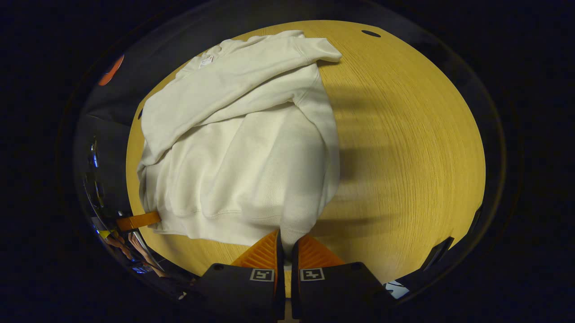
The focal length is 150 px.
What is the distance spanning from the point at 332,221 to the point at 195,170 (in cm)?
18.5

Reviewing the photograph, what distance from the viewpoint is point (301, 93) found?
0.463 feet

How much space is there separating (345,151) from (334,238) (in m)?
0.111

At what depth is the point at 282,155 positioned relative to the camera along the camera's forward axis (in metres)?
0.135

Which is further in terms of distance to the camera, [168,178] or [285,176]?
[168,178]

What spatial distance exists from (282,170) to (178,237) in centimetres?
29.1

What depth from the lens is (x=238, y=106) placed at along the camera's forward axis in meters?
0.161

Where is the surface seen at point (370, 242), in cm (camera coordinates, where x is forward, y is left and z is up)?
(12.6, -9.8, -10.4)

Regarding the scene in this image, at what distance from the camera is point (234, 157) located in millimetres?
151

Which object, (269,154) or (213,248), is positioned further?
(213,248)

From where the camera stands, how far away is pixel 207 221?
6.17 inches

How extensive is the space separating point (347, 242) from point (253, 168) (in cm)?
14.4

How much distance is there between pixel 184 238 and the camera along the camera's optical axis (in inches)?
7.70

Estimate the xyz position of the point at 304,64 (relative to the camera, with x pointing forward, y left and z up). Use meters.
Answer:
(0.150, -0.022, 0.156)

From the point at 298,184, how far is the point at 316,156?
1.29 inches

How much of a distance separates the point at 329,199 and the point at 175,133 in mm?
240

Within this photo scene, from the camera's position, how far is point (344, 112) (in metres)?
0.150

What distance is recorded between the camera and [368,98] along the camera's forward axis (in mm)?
145

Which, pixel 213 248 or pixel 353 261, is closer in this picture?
pixel 353 261

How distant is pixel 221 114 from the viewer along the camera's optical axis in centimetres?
16.5

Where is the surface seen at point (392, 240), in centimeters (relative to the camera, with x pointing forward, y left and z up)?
(11.9, -12.9, -10.5)
